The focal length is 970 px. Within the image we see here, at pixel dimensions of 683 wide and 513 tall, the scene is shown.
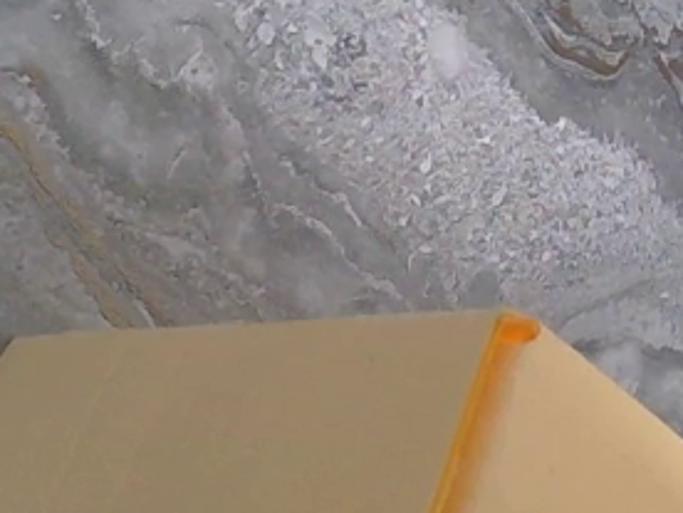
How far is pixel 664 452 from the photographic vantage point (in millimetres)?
91

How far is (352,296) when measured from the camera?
7.64 inches

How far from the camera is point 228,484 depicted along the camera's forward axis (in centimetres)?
9.8

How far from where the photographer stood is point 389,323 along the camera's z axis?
0.313 ft

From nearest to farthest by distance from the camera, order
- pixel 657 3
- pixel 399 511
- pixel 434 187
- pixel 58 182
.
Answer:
pixel 399 511 → pixel 58 182 → pixel 434 187 → pixel 657 3

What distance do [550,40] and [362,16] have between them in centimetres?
5.9

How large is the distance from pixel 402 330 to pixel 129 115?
89 mm

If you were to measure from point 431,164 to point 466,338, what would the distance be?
125mm

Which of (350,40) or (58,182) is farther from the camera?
(350,40)

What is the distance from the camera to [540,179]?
0.23 metres

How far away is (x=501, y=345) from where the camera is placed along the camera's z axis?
86mm

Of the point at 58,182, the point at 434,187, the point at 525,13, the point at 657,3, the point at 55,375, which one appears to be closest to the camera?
the point at 55,375

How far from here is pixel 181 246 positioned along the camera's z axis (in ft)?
0.56

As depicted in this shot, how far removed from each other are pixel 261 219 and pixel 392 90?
43mm

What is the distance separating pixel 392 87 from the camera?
204 millimetres

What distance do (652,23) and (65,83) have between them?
6.63 inches

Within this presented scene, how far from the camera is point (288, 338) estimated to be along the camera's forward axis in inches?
4.13

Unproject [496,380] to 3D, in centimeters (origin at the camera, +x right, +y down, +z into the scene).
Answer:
(1.3, 1.1, 8.4)

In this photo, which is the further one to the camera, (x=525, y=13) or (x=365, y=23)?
(x=525, y=13)

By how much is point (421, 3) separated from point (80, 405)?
0.403 ft

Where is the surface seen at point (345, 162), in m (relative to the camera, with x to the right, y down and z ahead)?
(0.001, -0.019, 0.194)

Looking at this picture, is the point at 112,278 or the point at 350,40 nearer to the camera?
the point at 112,278

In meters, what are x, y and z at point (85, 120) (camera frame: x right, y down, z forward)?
(-0.042, -0.022, 0.161)
